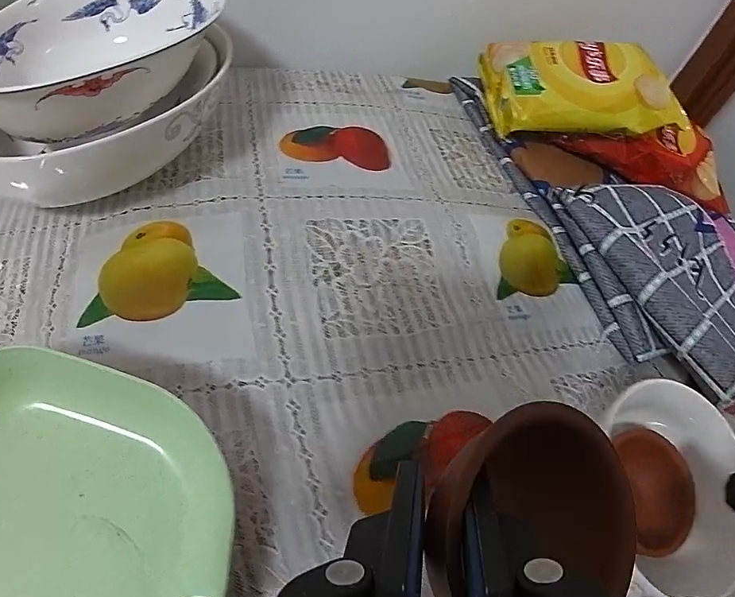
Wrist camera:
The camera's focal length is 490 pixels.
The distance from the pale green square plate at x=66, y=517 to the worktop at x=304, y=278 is 17.6 cm.
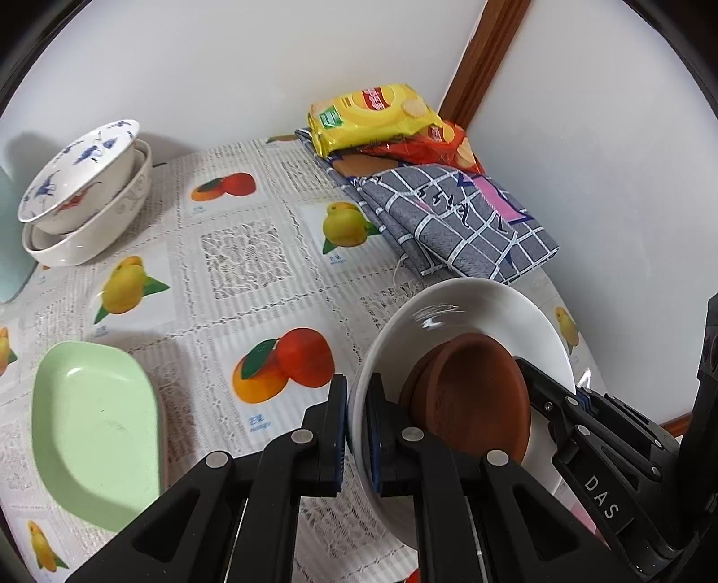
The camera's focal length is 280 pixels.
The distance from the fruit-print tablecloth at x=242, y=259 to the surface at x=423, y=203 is 21.1 cm.
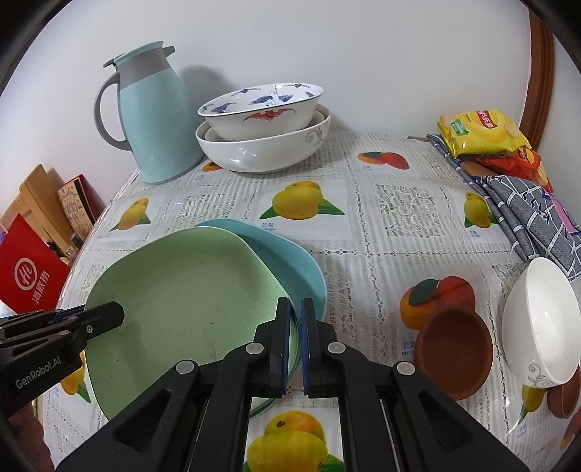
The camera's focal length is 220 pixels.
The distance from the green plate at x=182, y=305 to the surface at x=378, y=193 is 24.0 cm.
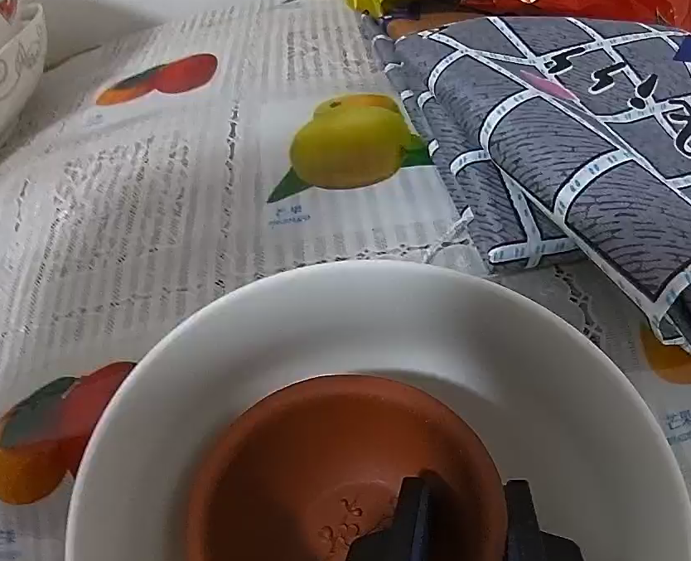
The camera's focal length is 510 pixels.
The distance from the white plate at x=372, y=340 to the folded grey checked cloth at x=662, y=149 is 15.1 cm.
